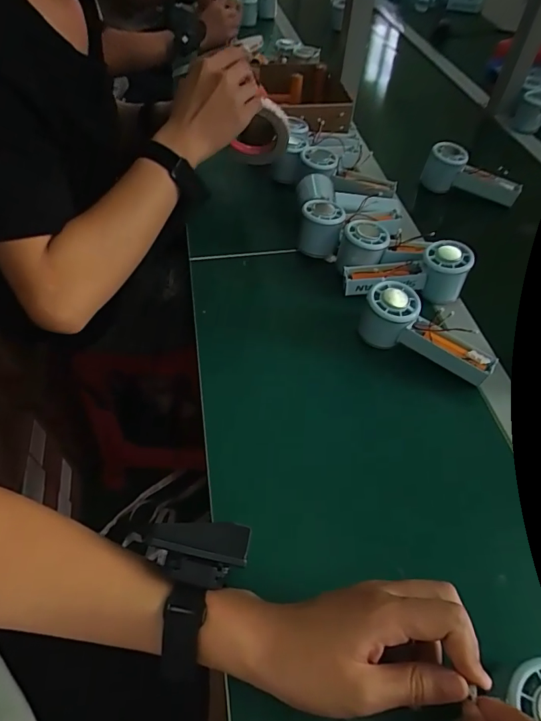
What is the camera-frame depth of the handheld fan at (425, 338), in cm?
48.7
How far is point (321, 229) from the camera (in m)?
0.56
